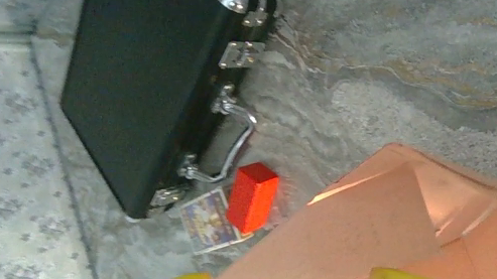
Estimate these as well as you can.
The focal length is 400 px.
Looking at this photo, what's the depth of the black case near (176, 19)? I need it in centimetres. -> About 32.9 cm.
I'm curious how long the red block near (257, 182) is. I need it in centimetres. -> About 6.8 cm.
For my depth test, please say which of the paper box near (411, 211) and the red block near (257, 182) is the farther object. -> The red block.
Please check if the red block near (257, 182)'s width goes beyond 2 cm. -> Yes.
